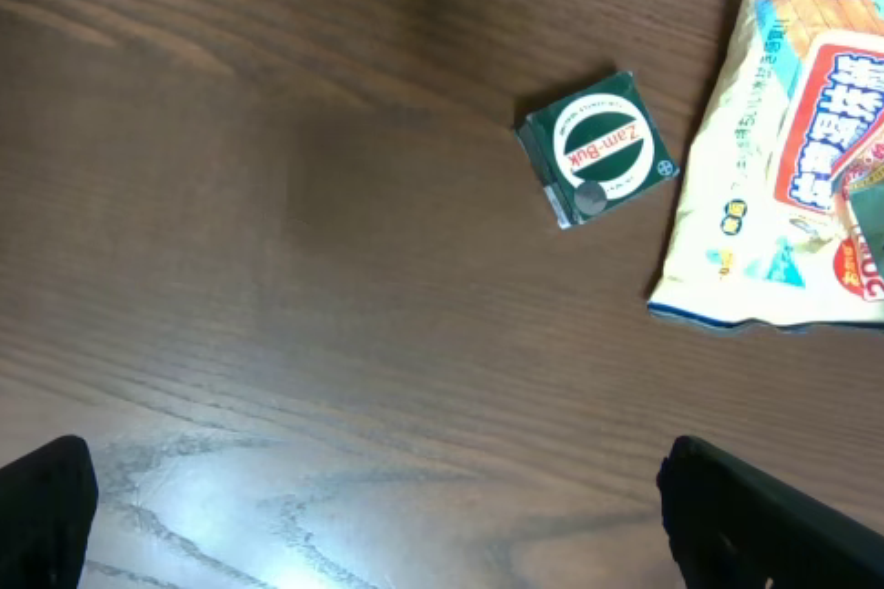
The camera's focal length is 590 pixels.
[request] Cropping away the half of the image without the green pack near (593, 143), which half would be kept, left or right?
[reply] right
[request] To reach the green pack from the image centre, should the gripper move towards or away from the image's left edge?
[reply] away from
